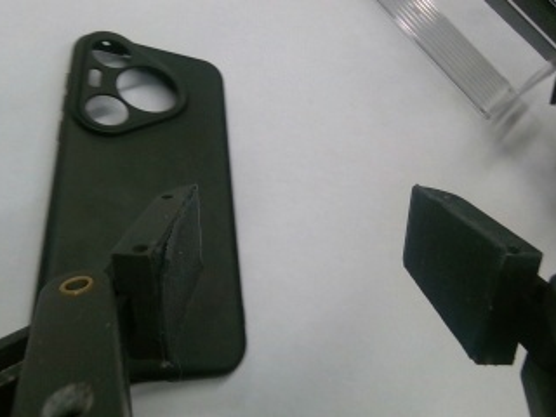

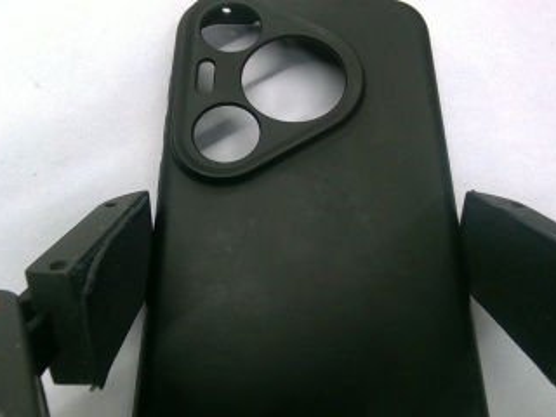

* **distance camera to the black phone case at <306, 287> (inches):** 3
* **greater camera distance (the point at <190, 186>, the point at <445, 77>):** point at <445, 77>
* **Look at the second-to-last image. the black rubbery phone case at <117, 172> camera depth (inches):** 6
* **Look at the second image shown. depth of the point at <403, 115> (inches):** 4
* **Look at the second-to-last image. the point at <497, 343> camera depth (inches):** 3
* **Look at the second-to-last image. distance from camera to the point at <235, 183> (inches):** 8
